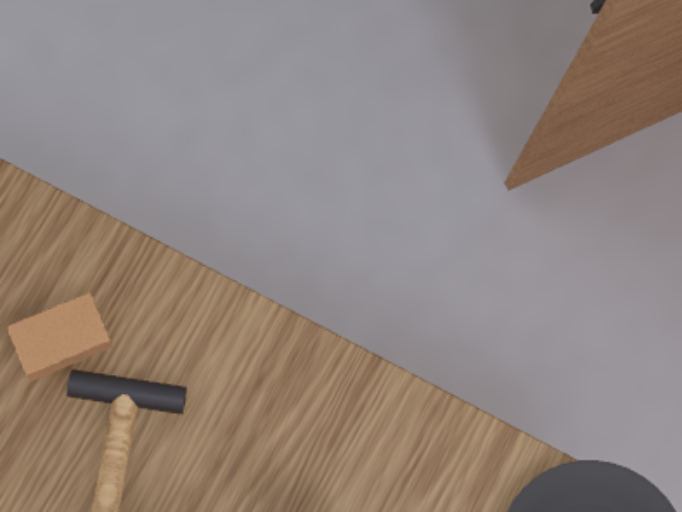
<question>Which is at a greater distance from the camera, pixel x=291, y=191 or pixel x=82, y=452?</question>
<answer>Pixel x=291, y=191.</answer>
<question>How much distance lies between pixel x=618, y=450 and pixel x=551, y=507, point to point?</question>
<answer>0.73 metres.</answer>
<question>Pixel x=495, y=6 closer than 4 metres to the lens?</question>
<answer>Yes.</answer>
<question>In this picture, how far from the camera is pixel x=618, y=450?</question>
<answer>2.04 metres.</answer>
<question>Ranking pixel x=601, y=445 and pixel x=551, y=507 by distance from the camera, which comes out farther?</question>
<answer>Pixel x=601, y=445.</answer>
